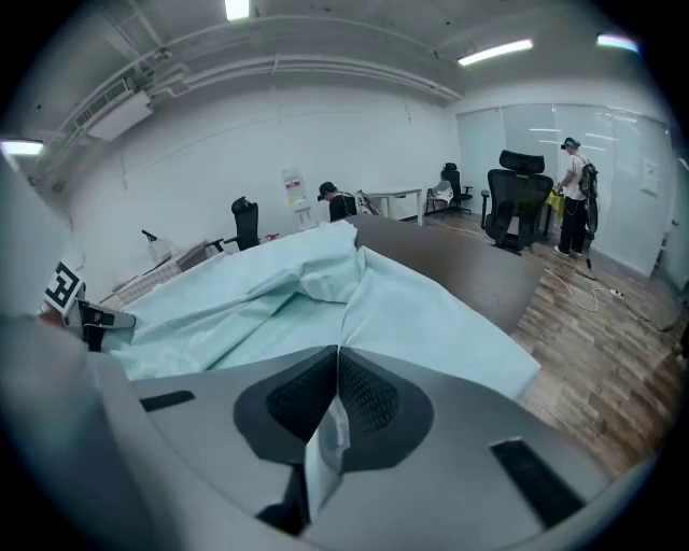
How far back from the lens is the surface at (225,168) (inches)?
66.9in
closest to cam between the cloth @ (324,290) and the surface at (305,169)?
the cloth @ (324,290)
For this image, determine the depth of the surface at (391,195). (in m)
1.895m
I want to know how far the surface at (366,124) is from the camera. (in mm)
2157mm
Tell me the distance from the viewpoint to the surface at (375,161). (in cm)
246.1cm
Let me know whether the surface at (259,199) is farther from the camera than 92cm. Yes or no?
yes
